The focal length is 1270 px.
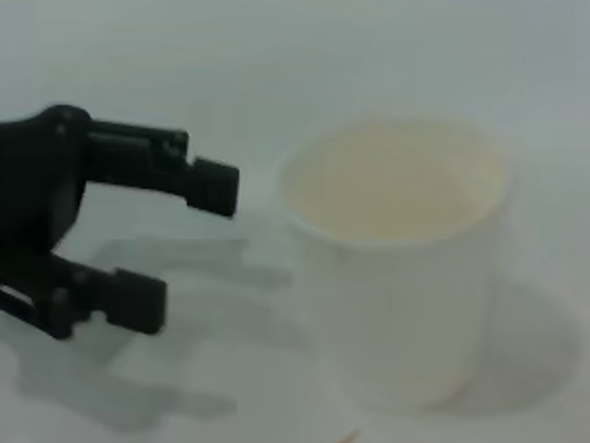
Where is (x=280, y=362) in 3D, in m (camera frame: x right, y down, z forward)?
(-0.005, 0.053, 0.474)

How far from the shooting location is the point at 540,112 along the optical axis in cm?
58.7

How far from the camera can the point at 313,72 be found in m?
0.628

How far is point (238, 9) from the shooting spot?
0.682 meters

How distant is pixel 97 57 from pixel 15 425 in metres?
0.251

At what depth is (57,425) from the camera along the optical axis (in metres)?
0.457

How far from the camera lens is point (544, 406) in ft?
1.475

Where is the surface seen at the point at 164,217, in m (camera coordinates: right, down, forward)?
(-0.056, -0.002, 0.546)

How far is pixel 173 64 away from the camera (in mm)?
643

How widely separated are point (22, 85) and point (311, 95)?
0.490ft

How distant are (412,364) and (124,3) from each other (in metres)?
0.334

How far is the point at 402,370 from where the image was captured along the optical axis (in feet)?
1.459

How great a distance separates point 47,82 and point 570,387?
0.316 m

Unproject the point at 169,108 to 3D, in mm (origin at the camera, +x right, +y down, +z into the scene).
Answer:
(-61, -55, 612)

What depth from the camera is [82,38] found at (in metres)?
0.670

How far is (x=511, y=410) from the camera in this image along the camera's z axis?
0.449 meters

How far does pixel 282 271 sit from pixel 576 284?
11.5cm

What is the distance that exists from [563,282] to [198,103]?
0.206 m
